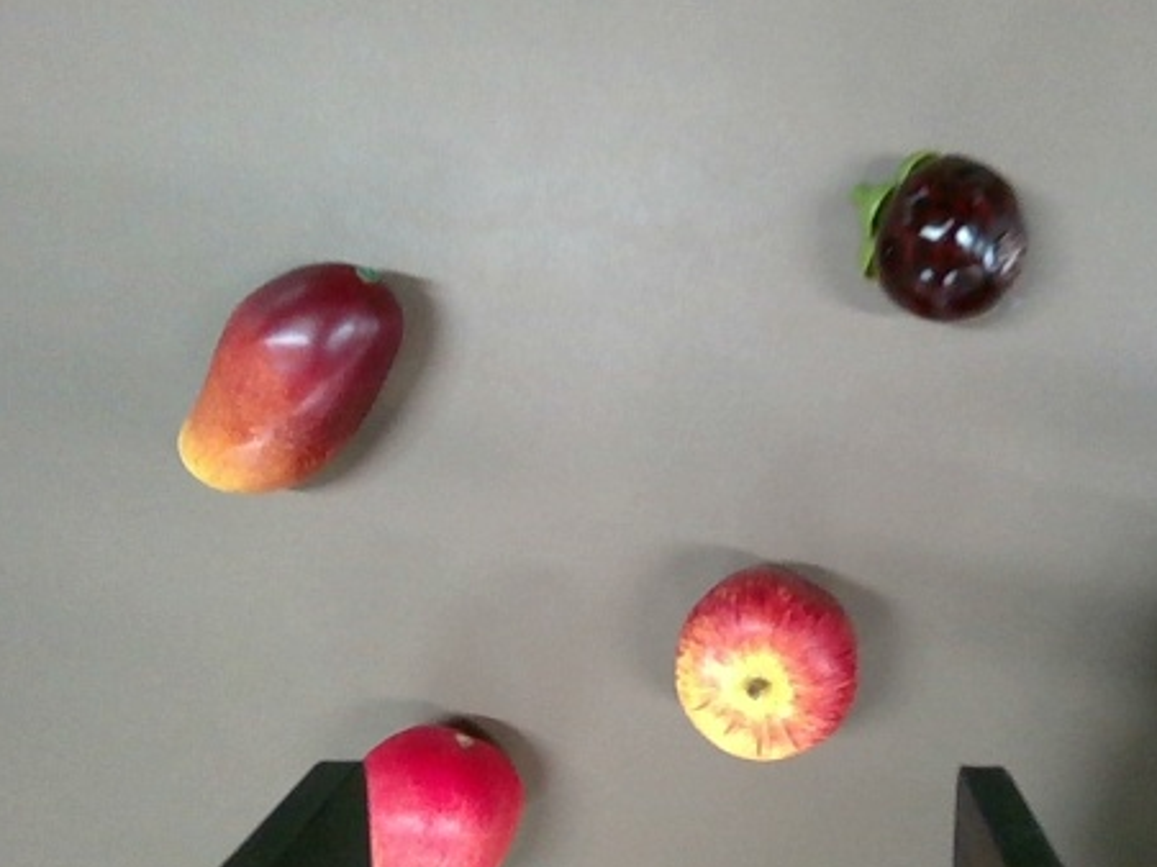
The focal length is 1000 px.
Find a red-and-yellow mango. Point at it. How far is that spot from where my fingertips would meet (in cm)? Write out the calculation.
Where the fingertips would meet: pixel (661, 817), depth ≈ 16.4 cm
Red-and-yellow mango: pixel (291, 373), depth ≈ 40.2 cm
Forward = object depth - fingertip depth = 40.2 - 16.4 = 23.8 cm
Right of the fingertips ≈ -16.5 cm
Down from the fingertips ≈ -9.0 cm
Total distance = √(forward² + right² + down²) = √(23.8² + (-16.5)² + (-9.0)²) = 30.3 cm
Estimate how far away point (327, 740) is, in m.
0.484
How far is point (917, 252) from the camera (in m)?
0.364
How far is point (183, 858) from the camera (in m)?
0.506
